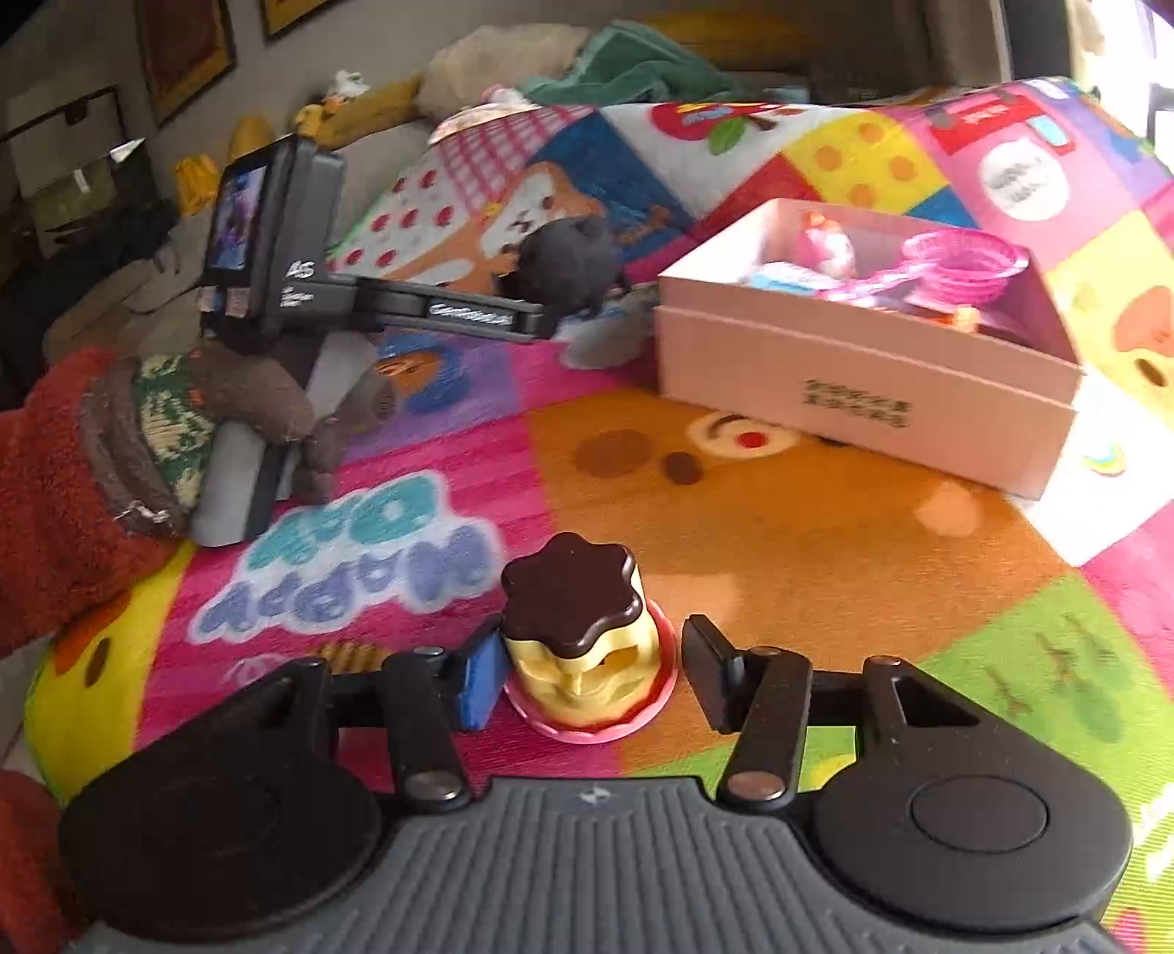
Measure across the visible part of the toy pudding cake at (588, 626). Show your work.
Real size ≈ 3.2 cm
Edge pixels: (510, 653), (647, 607)
Size in pixels = √((647 - 510)² + (653 - 607)²) = 145 px
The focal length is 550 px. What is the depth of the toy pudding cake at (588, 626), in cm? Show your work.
Depth = focal length · real size / size in pixels = 550 · 3.2 / 145 = 12.1 cm
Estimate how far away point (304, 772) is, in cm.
5.4
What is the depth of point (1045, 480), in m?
0.179
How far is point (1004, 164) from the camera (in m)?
0.282
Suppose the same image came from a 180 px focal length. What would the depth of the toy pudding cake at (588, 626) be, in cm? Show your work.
Depth = focal length · real size / size in pixels = 180 · 3.2 / 145 = 4.0 cm
